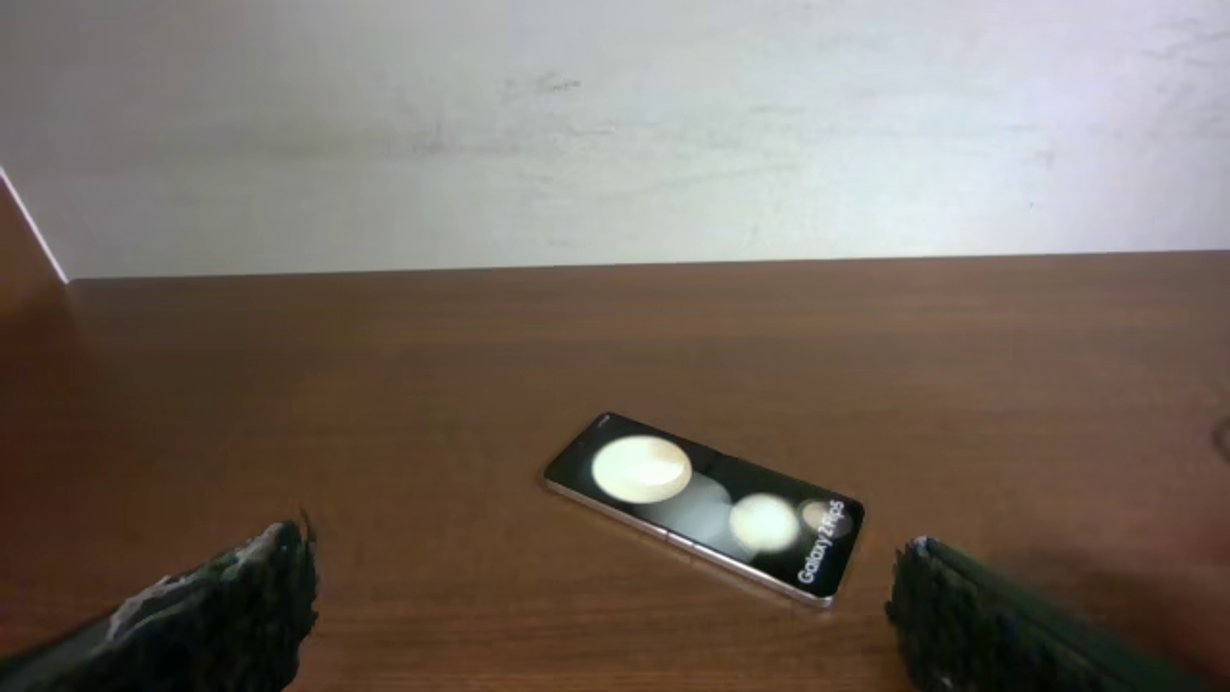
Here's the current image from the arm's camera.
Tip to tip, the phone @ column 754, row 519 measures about 0.17 m.
